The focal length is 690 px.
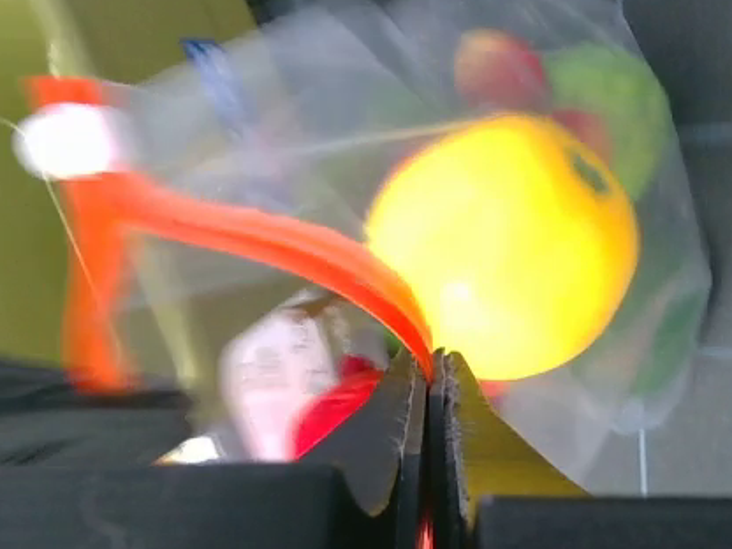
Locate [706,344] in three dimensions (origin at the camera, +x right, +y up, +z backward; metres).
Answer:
(0.170, -0.035, -0.326)

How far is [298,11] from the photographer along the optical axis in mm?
452

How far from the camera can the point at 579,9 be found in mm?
331

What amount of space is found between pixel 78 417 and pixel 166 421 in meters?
0.025

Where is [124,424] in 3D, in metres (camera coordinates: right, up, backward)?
(-0.072, -0.045, -0.216)

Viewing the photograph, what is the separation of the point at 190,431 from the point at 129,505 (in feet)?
0.657

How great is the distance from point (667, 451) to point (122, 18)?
361 mm

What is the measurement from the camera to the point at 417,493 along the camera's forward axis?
82 mm

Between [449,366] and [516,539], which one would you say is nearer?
[516,539]

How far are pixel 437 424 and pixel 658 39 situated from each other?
278mm

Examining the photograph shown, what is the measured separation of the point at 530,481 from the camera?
0.079m

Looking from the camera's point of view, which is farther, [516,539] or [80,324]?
[80,324]

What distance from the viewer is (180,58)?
1.255ft

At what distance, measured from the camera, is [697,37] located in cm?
30.0

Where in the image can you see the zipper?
[264, 240]

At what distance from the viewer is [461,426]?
98 millimetres

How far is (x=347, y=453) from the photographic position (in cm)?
8.9

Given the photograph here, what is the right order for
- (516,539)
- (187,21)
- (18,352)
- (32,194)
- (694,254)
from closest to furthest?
(516,539)
(694,254)
(187,21)
(18,352)
(32,194)

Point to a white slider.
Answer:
(62, 143)
